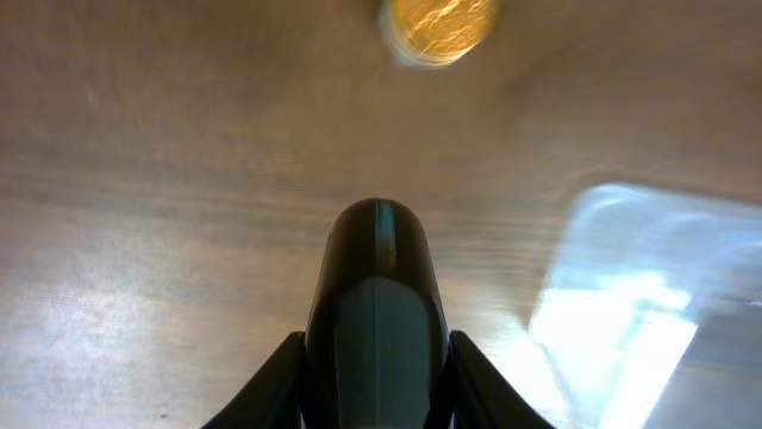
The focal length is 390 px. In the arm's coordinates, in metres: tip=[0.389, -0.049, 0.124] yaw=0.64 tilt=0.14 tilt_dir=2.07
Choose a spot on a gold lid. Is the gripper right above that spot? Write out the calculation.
Gold lid: at (443, 25)
Spot straight below the gripper: (376, 202)
Offset right in the picture ≈ 0.024 m
Offset up in the picture ≈ 0.084 m
Picture right, in the arm's axes = (cos(yaw), sin(yaw)) = (cos(0.64), sin(0.64)) = (0.802, 0.597)
Picture up, in the arm's axes = (-sin(yaw), cos(yaw)) = (-0.597, 0.802)
Move = offset right * picture right + offset up * picture up = 0.024 * (0.802, 0.597) + 0.084 * (-0.597, 0.802) = (-0.031, 0.082) m
Target = tip + move = (0.389, -0.049) + (-0.031, 0.082) = (0.358, 0.033) m
Distance to move = sqrt((-0.031)^2 + 0.082^2) = 0.088 m
Lined up (within 0.02 m)? 0.088 >= 0.02, so no
